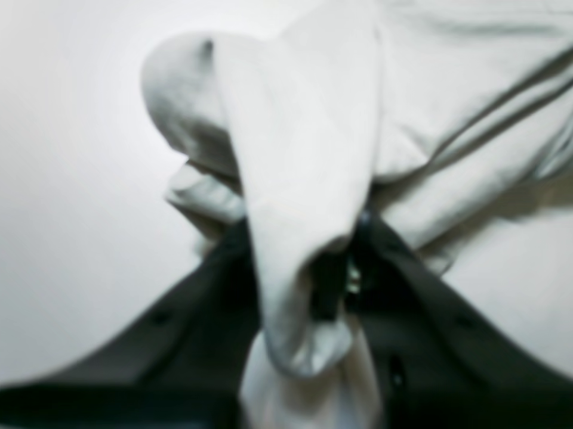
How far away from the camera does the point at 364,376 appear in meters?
0.155

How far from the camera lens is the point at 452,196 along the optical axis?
0.404ft

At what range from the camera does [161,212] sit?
16.5 cm

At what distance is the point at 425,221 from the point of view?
0.123 m

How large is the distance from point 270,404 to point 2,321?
0.423 ft

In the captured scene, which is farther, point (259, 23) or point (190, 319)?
point (259, 23)

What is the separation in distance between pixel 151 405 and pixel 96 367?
1.8cm

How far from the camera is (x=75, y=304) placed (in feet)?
0.520

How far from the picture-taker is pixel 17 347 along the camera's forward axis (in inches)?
6.11

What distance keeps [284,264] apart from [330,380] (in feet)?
0.324

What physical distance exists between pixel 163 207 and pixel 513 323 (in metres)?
0.192

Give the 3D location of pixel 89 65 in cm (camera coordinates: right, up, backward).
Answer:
(-10.0, 7.6, -17.3)

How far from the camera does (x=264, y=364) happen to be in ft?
0.512

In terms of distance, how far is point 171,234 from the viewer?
164 mm

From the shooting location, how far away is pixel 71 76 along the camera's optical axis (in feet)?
0.564

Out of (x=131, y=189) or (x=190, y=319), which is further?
(x=131, y=189)

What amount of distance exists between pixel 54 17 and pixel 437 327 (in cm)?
22.5

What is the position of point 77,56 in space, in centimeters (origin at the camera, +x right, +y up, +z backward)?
(-10.6, 8.1, -17.3)

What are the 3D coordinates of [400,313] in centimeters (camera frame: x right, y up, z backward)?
(2.7, -2.3, -7.4)

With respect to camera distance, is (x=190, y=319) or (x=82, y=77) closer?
(x=190, y=319)

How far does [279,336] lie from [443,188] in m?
0.084
